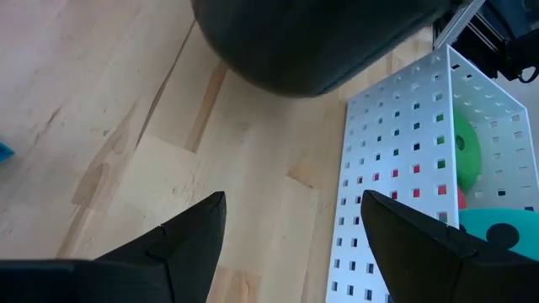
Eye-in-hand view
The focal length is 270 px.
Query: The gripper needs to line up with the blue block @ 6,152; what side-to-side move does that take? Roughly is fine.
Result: 7 in left.
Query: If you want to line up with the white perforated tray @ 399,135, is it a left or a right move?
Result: Right.
